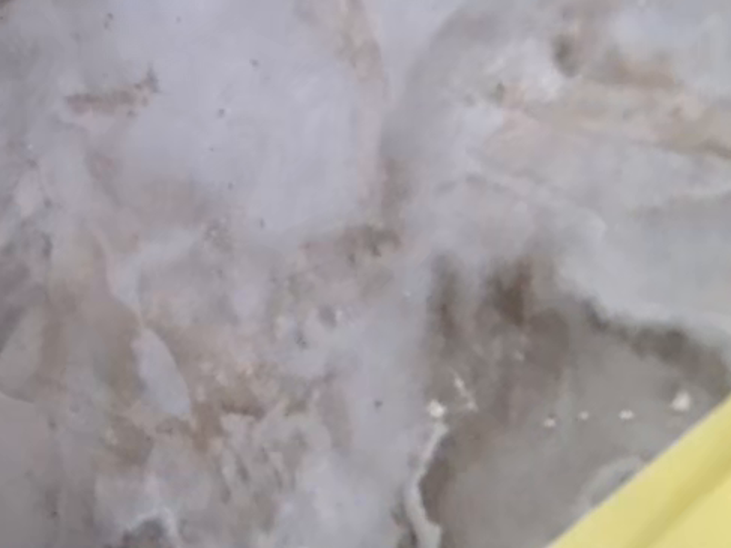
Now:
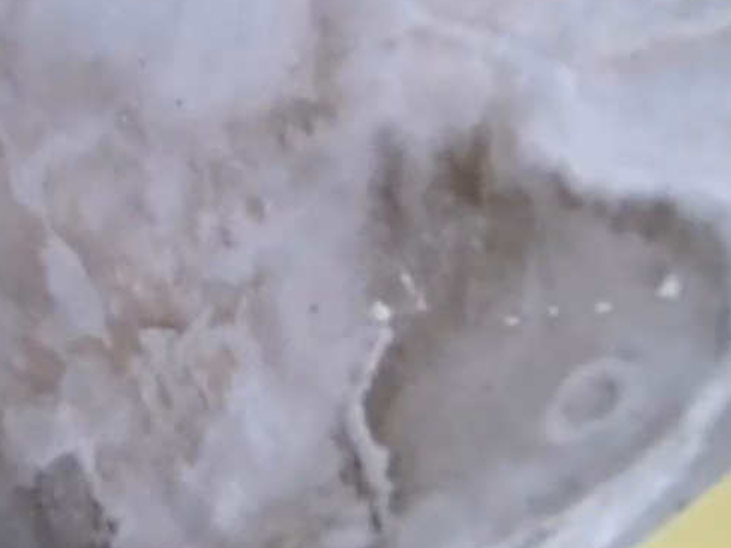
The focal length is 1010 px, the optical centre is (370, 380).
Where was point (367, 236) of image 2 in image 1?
[424, 345]
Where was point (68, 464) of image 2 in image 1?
[153, 528]
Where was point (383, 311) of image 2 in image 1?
[438, 409]
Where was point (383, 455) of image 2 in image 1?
[436, 532]
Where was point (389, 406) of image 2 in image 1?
[442, 490]
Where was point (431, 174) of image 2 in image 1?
[481, 297]
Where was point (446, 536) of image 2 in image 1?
out of view
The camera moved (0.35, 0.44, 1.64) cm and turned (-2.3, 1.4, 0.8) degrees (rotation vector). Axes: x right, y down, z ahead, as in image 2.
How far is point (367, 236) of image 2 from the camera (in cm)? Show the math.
In image 1: (424, 345)
Lens distortion: small, but non-square pixels can throw off triangulation
Depth ≈ 9.3 cm
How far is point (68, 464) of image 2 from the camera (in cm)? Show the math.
In image 1: (153, 528)
Lens distortion: small, but non-square pixels can throw off triangulation
Depth ≈ 12.1 cm
